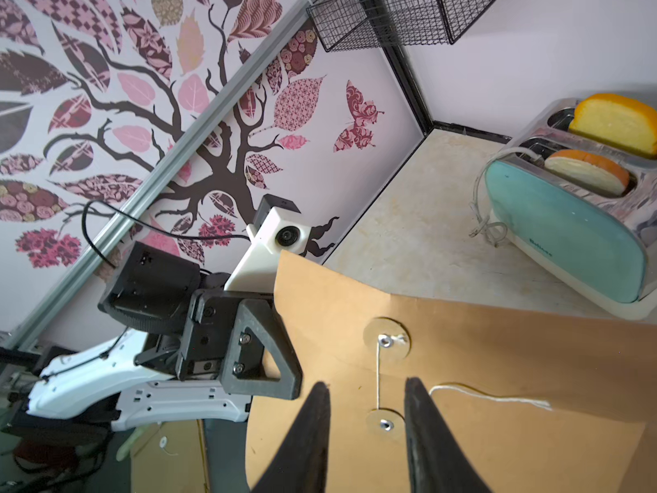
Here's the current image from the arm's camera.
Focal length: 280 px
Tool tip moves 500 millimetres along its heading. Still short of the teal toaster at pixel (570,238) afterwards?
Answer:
Nope
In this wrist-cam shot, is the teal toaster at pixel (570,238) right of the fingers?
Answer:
Yep
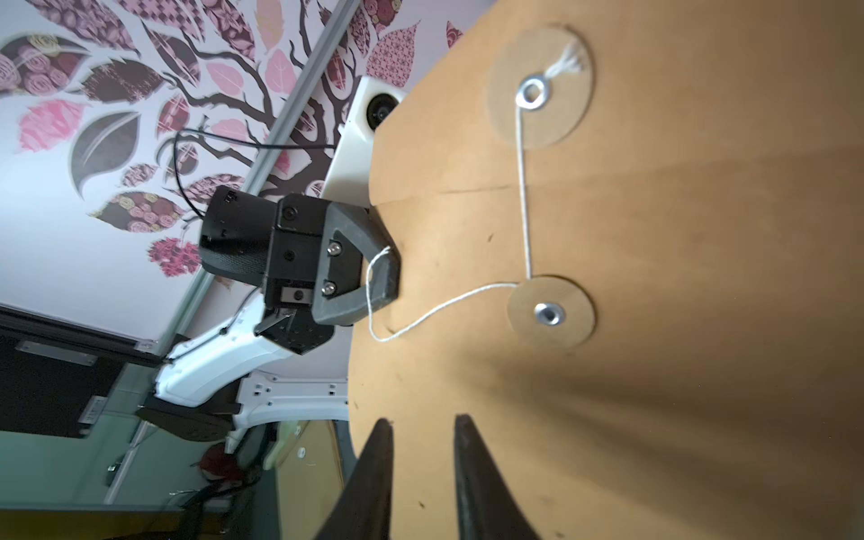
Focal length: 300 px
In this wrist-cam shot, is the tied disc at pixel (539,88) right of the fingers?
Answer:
Yep
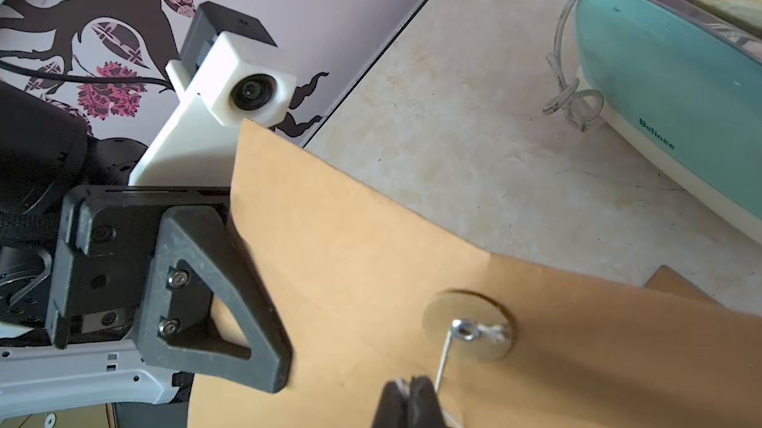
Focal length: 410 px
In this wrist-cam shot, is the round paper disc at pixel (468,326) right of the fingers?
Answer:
Yep
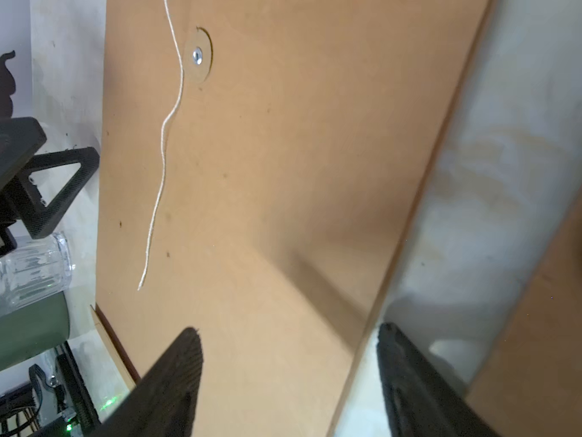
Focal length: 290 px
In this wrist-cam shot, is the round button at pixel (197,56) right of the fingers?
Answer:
Nope
